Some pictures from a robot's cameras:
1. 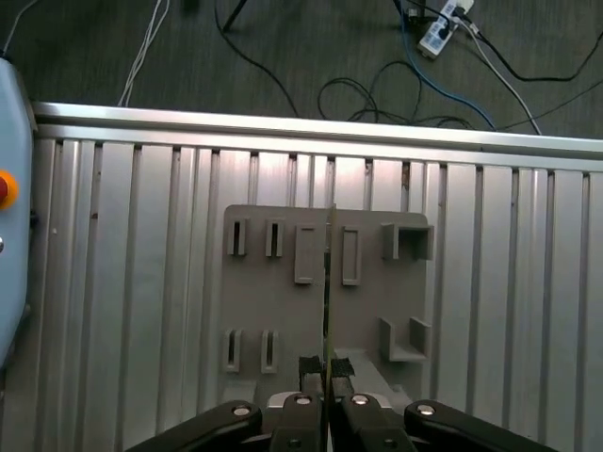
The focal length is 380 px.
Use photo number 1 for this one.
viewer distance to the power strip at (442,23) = 124.4 centimeters.
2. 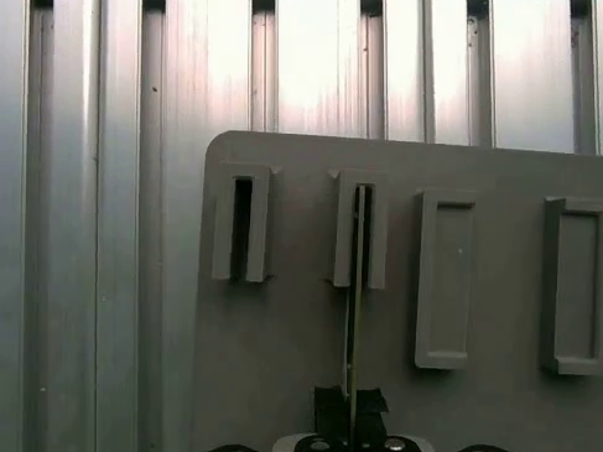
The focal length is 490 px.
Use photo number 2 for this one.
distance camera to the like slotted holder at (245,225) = 15.9 centimeters.
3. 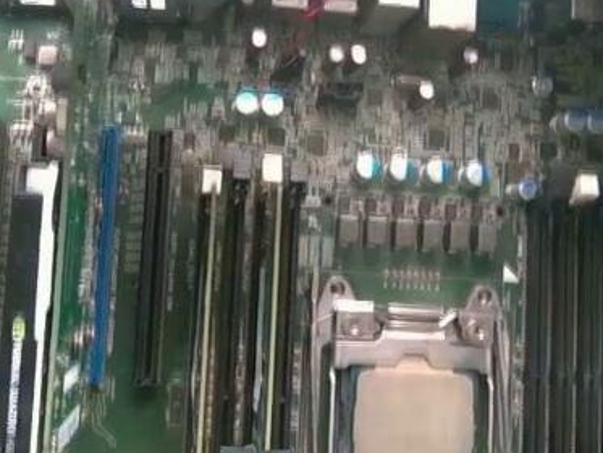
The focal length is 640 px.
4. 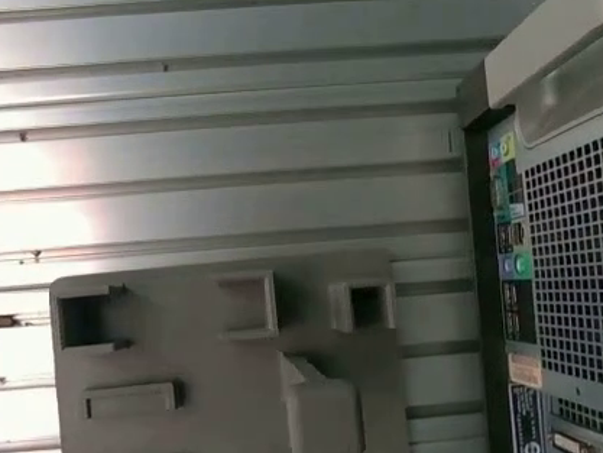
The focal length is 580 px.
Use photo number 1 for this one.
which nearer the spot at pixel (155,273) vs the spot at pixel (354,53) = The spot at pixel (155,273).
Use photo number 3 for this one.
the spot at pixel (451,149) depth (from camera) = 25.3 centimeters.
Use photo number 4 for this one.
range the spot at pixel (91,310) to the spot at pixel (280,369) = 12.3 centimeters.
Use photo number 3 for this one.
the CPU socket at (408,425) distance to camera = 23.4 centimeters.
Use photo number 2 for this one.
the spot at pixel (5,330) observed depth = 17.4 centimeters.
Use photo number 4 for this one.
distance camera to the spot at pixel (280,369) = 35.7 centimeters.
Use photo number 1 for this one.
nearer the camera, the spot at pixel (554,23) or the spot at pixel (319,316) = The spot at pixel (319,316).
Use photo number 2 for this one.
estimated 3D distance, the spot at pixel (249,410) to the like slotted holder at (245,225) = 6.3 centimeters.
